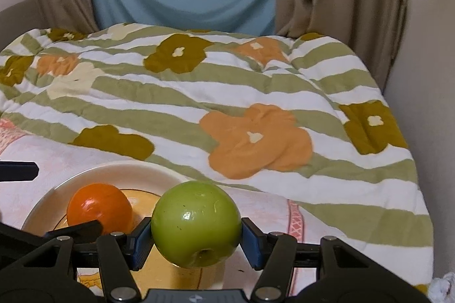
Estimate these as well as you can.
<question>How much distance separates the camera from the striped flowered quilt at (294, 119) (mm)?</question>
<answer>579 millimeters</answer>
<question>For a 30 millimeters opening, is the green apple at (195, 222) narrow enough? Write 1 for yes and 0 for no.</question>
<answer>0</answer>
